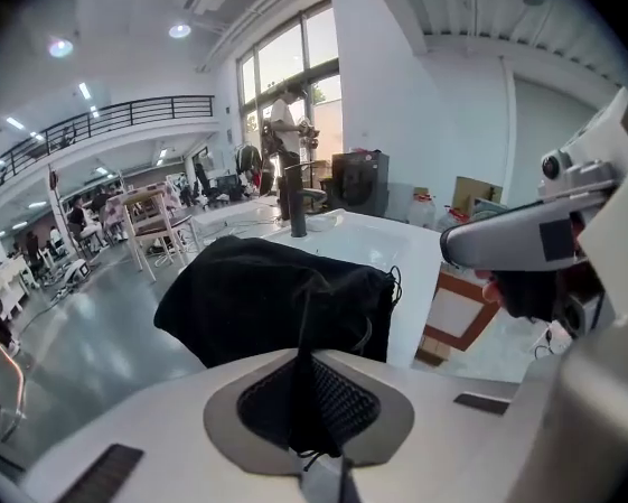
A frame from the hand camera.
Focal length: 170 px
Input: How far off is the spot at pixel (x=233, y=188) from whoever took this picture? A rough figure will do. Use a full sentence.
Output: The depth at the spot at pixel (x=233, y=188) is 4.7 m.
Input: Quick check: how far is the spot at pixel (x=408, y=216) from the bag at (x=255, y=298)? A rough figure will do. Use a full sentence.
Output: The real-world distance between the spot at pixel (x=408, y=216) and the bag at (x=255, y=298) is approximately 2.0 m.
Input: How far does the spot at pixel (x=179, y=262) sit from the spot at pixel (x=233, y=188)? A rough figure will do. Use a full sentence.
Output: The spot at pixel (x=233, y=188) and the spot at pixel (x=179, y=262) are 4.1 m apart.
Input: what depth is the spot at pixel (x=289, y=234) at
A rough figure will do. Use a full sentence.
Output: The camera sees the spot at pixel (x=289, y=234) at a depth of 0.5 m.
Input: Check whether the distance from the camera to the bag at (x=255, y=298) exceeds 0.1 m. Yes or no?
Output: yes
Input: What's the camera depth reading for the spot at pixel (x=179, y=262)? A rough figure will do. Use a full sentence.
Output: The camera sees the spot at pixel (x=179, y=262) at a depth of 1.3 m.
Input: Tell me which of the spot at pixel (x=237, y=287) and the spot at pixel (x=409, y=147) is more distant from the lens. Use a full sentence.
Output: Given the spot at pixel (x=237, y=287) and the spot at pixel (x=409, y=147), the farther one from the lens is the spot at pixel (x=409, y=147).
